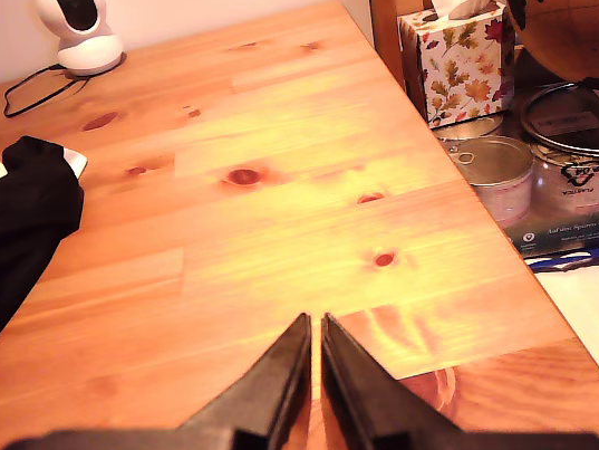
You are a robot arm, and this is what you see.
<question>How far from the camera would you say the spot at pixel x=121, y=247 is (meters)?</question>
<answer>roughly 0.385 meters</answer>
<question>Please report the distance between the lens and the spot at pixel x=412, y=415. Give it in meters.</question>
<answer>roughly 0.075 meters</answer>
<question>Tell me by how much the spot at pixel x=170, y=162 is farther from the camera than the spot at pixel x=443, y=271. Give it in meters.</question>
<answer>roughly 0.169 meters</answer>
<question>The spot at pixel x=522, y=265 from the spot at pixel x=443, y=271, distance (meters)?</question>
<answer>roughly 0.045 meters</answer>
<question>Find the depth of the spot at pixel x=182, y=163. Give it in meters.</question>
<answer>roughly 0.465 meters</answer>
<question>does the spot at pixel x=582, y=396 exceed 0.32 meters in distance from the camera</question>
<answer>no</answer>
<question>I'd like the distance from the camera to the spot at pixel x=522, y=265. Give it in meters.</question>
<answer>roughly 0.294 meters</answer>
